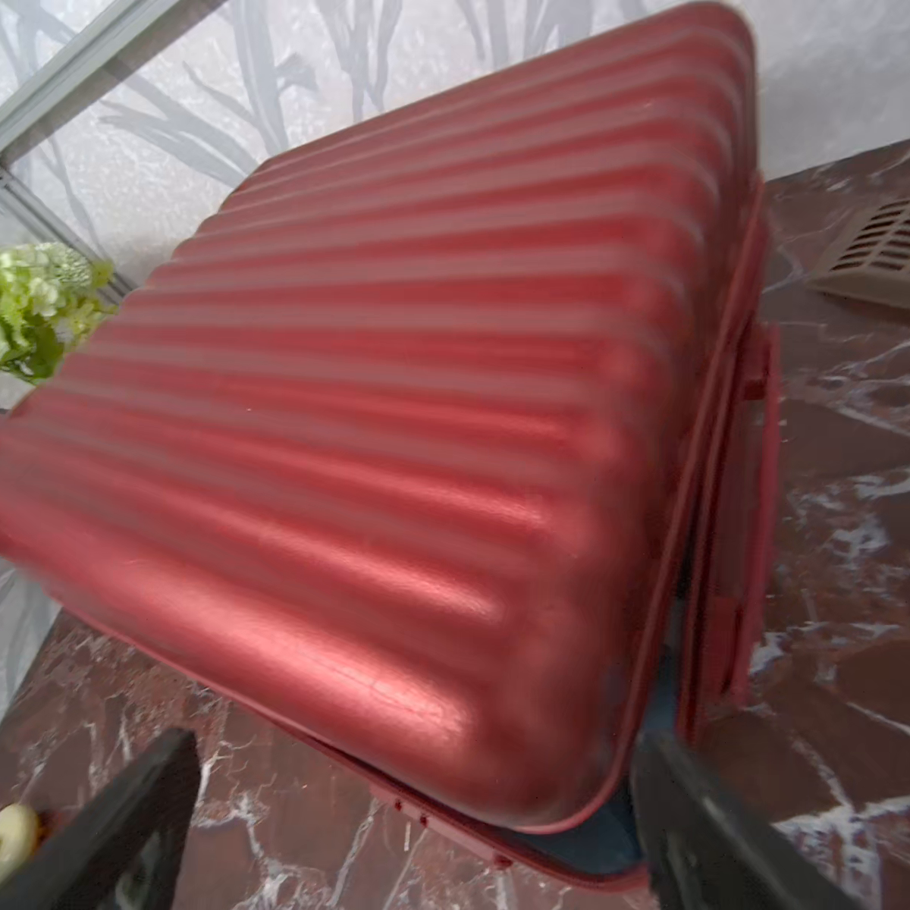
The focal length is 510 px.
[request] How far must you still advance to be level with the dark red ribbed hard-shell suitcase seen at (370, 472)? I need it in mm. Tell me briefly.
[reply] Roughly 73 mm.
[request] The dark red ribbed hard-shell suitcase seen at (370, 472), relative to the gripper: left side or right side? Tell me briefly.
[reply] Left, judging by the image.
